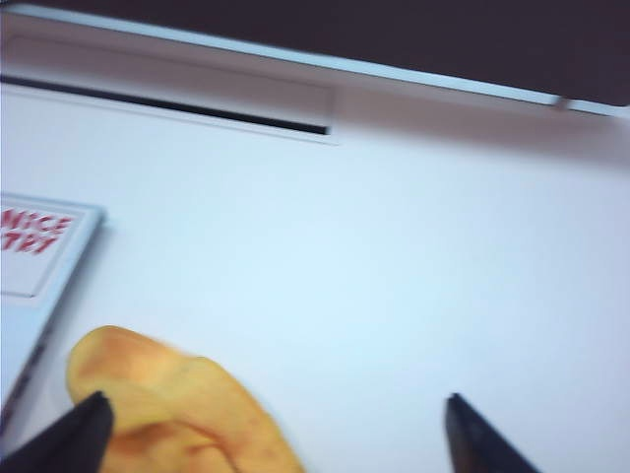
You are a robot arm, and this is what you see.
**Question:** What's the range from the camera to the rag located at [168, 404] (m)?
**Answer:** 0.242

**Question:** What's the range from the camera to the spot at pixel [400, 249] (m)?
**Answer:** 0.407

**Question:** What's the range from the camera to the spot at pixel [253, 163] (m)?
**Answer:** 0.449

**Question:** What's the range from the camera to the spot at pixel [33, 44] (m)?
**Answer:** 0.515

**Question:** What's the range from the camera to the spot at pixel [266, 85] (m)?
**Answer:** 0.542

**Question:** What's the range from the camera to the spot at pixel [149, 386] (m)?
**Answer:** 0.251

